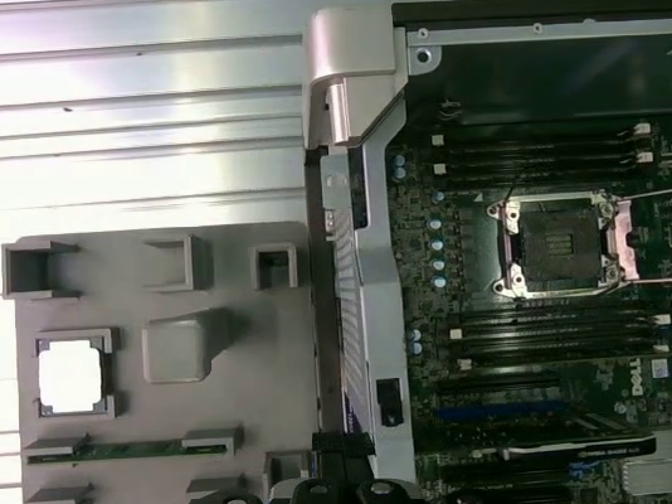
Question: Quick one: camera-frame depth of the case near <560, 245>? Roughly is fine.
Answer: 369 mm

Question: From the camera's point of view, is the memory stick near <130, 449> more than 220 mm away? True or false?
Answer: True

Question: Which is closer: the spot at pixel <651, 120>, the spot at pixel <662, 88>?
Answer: The spot at pixel <662, 88>

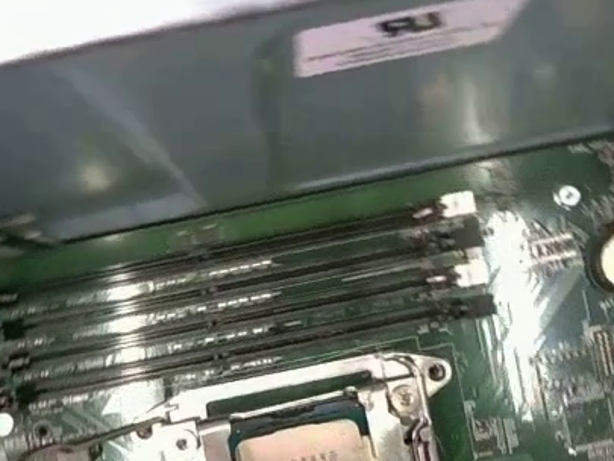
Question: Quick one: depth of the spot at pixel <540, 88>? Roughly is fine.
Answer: 130 mm

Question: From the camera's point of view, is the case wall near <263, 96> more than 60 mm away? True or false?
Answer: True

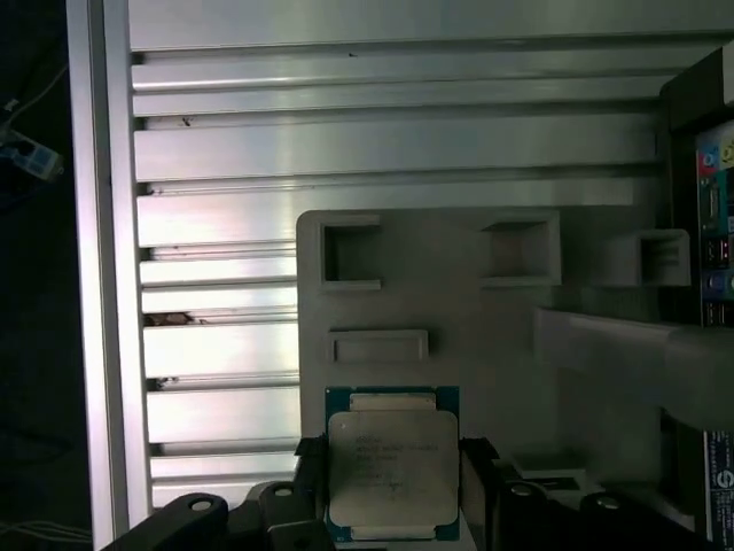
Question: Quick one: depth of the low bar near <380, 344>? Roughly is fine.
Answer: 257 mm

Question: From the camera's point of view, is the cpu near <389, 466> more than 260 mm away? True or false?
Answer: False

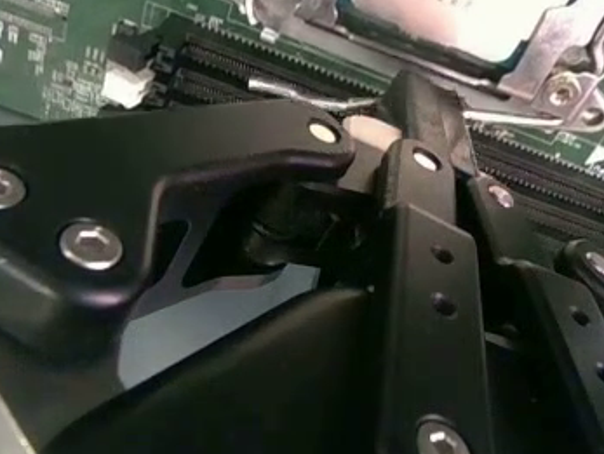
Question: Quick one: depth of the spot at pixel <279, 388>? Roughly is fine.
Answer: 74 mm

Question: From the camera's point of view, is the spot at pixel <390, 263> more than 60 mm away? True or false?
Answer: True

